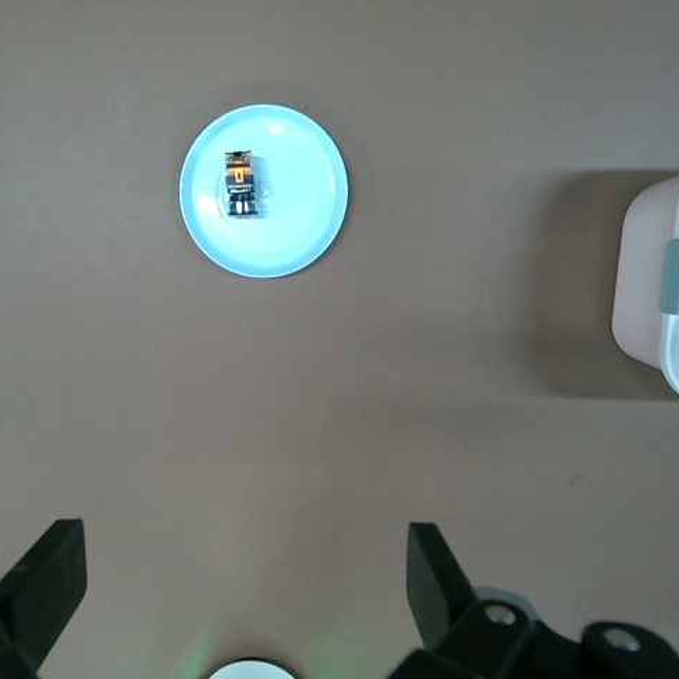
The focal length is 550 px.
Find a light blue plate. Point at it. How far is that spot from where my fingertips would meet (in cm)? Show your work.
Where the fingertips would meet: at (245, 552), depth ≈ 16.4 cm
Light blue plate: at (299, 169), depth ≈ 60.4 cm
Ahead = object depth - fingertip depth = 60.4 - 16.4 = 44.0 cm
Right of the fingertips ≈ 3.1 cm
Down from the fingertips ≈ -25.7 cm
Total distance = √(ahead² + right² + down²) = √(44.0² + 3.1² + (-25.7)²) = 51.0 cm
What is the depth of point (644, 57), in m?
0.576
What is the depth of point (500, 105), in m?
0.591
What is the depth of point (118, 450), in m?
0.679
